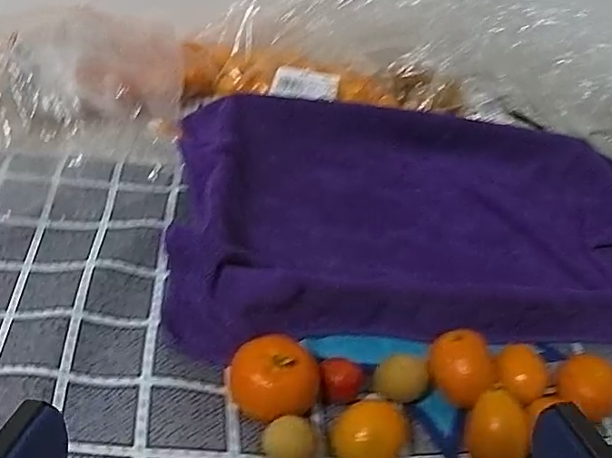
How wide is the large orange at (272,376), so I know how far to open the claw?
4 centimetres
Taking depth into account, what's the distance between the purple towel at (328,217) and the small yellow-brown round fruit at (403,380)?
14 centimetres
